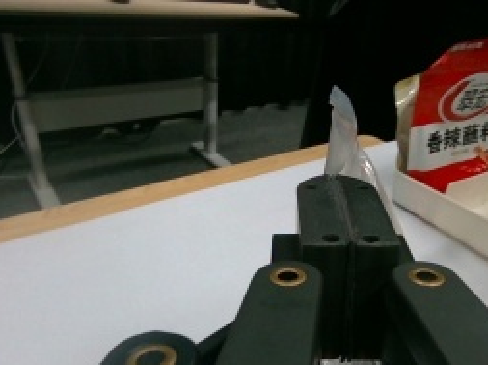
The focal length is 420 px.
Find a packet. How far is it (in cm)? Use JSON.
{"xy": [458, 101], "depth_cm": 49.0}
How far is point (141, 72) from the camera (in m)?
2.035
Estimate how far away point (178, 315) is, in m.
0.363
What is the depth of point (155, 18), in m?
1.153
